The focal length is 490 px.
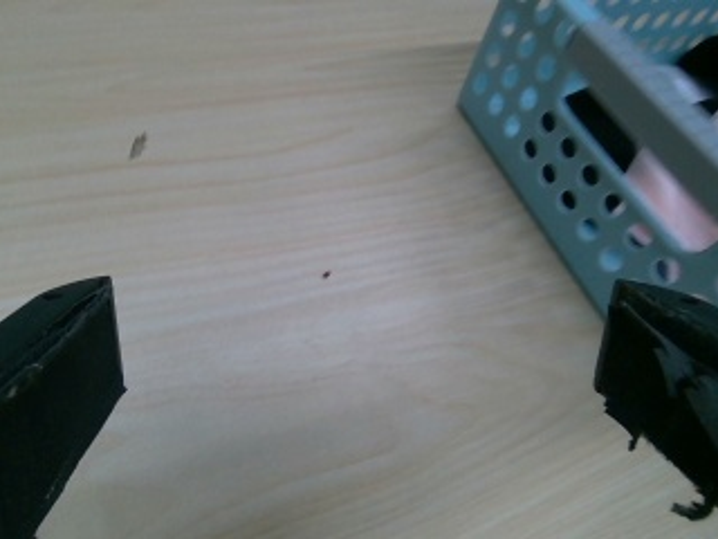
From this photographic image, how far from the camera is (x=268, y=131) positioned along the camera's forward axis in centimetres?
22.9

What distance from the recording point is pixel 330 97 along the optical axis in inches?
9.86

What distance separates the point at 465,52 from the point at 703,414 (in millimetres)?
273

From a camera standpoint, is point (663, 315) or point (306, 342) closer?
point (663, 315)

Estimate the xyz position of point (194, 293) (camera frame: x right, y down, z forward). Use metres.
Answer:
(-0.062, 0.009, 0.178)

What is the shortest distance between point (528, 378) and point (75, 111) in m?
0.225

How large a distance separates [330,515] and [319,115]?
0.179m

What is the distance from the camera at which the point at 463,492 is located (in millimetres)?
164

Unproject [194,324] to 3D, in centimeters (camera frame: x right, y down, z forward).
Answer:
(-6.0, 2.0, 17.2)

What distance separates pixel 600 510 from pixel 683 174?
0.369 feet

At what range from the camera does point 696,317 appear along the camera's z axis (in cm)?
7.6

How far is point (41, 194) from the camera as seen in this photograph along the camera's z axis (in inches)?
7.25

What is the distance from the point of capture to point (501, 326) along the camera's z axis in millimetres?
201

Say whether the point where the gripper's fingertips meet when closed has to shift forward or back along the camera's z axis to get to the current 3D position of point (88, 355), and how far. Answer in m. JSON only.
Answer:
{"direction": "back", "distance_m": 0.040}

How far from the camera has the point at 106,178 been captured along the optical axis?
0.639ft

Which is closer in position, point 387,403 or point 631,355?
point 631,355

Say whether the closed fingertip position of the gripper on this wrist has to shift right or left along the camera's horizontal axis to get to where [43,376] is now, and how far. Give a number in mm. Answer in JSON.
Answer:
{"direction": "left", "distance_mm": 42}

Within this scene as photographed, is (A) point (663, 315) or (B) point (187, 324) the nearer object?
(A) point (663, 315)

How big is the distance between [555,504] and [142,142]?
21.5 centimetres

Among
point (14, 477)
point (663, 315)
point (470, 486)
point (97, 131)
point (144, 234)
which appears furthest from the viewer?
point (97, 131)

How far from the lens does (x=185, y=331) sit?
17.0 centimetres

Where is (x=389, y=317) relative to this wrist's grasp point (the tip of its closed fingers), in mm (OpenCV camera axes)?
(12, 11, 78)

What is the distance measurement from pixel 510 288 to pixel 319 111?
12.5 cm

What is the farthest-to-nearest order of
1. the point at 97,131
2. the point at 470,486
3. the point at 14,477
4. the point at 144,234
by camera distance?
1. the point at 97,131
2. the point at 144,234
3. the point at 470,486
4. the point at 14,477

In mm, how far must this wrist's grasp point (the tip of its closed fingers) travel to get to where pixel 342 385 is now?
68

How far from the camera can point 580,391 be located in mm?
194

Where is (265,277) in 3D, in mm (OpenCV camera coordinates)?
(-37, 3, 188)
